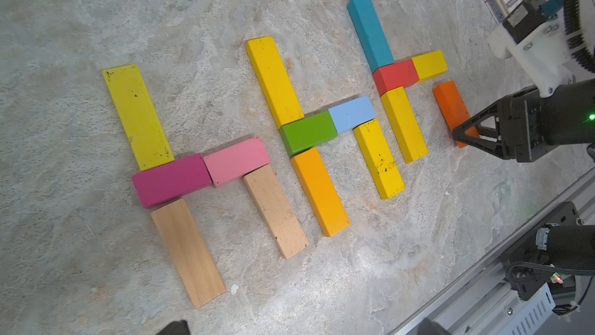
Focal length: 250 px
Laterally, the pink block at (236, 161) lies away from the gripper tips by 6.9 centimetres to the left.
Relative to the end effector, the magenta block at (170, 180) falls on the left.
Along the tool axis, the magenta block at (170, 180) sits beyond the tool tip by 14.0 centimetres.
